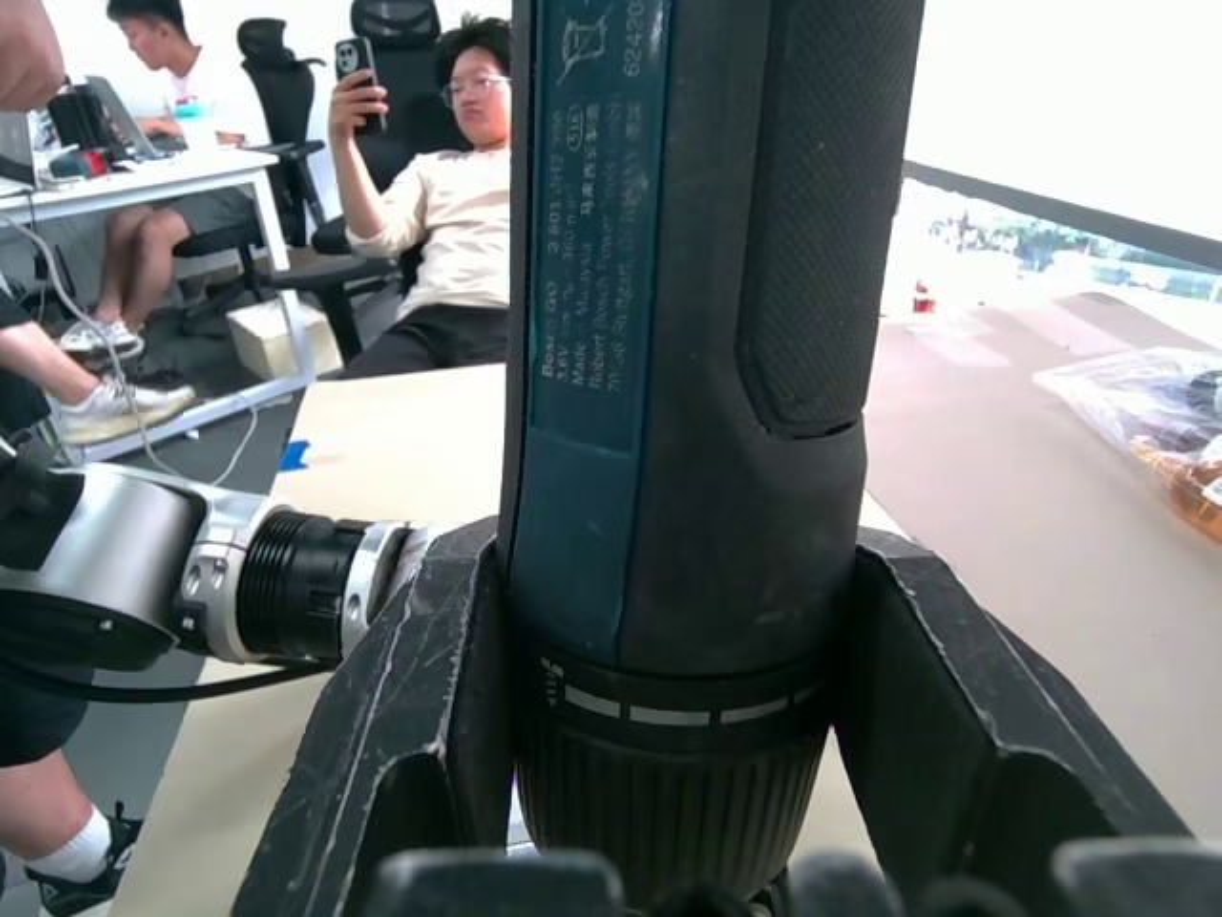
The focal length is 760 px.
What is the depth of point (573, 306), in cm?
6.5
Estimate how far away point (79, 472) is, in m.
0.28
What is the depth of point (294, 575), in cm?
29.1
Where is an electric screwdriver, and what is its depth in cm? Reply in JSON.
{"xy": [711, 144], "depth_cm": 5.9}
